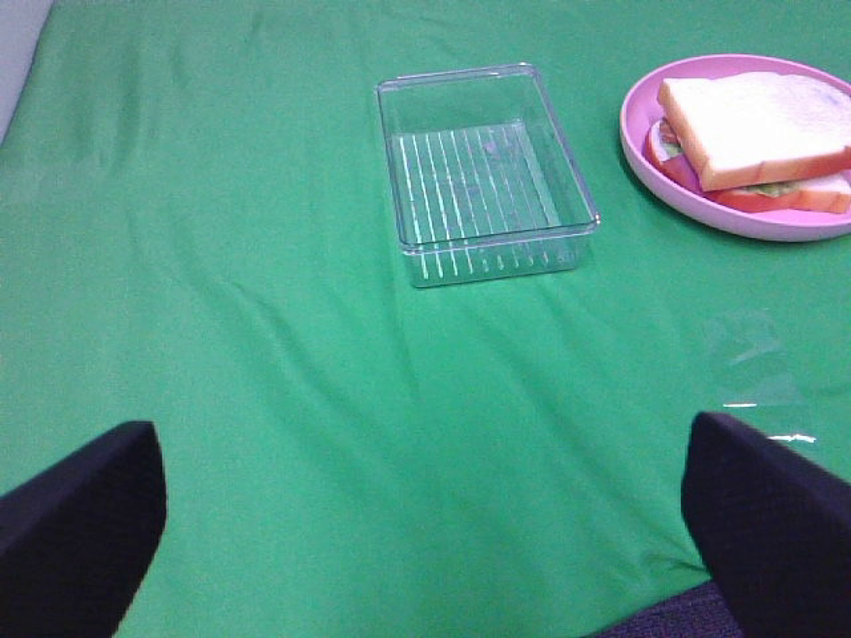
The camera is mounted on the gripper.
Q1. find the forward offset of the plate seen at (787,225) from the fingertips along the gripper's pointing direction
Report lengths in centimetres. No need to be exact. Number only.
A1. 32

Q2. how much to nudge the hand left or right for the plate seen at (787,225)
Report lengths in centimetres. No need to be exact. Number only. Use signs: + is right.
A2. 25

